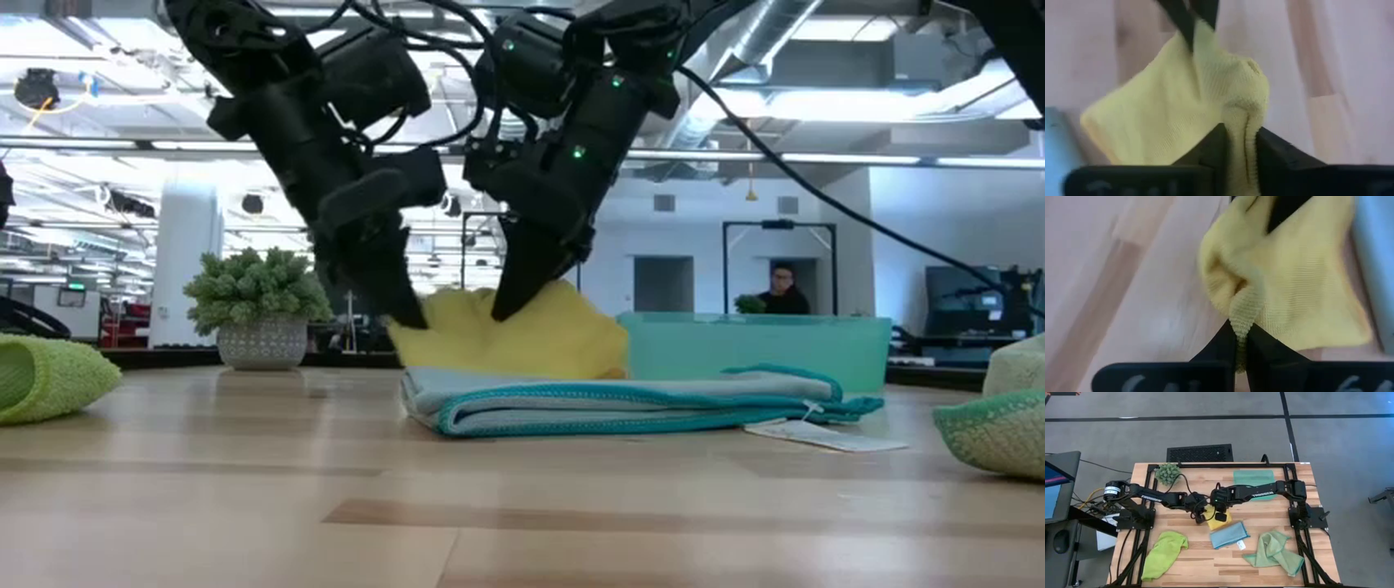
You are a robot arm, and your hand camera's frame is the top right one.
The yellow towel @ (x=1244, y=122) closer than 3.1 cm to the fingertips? yes
